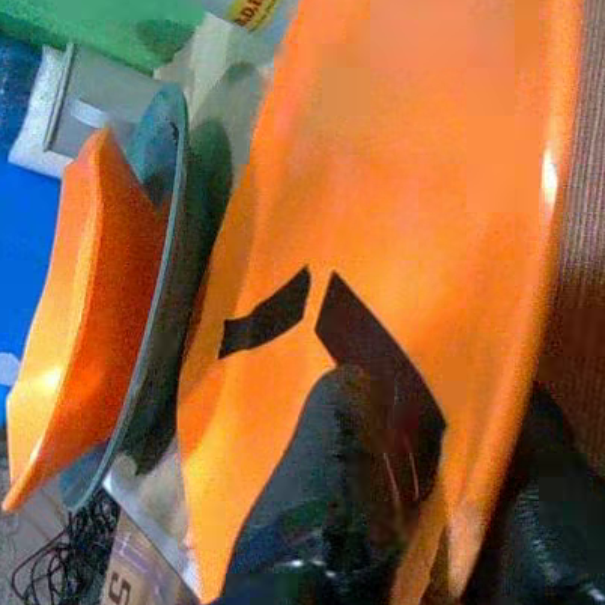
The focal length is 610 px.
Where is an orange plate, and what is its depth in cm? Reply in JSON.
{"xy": [88, 325], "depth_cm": 22.9}
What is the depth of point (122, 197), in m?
0.26
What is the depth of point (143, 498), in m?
0.30
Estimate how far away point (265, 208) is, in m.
0.22
